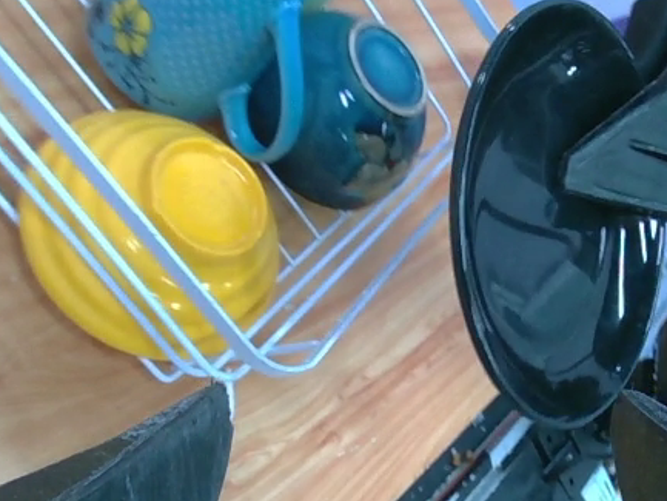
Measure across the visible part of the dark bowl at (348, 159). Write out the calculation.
Physical size ~ 10.7 cm
Edge pixels: (335, 207), (374, 23)
Size in the image = sqrt((374 - 335)**2 + (207 - 23)**2) = 188 px
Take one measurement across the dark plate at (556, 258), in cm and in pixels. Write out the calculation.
Physical size ~ 13.9 cm
Edge pixels: (522, 11), (585, 421)
Size in the image = sqrt((585 - 522)**2 + (421 - 11)**2) = 415 px
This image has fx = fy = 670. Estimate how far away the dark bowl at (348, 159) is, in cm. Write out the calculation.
Distance = focal length * physical size / size in the image = 670 * 10.7 / 188 = 38.1 cm
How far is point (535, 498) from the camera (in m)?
0.511
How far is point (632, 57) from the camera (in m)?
0.264
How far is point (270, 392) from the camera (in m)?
0.374
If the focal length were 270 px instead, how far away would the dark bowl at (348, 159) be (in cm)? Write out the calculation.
Distance = focal length * physical size / size in the image = 270 * 10.7 / 188 = 15.4 cm
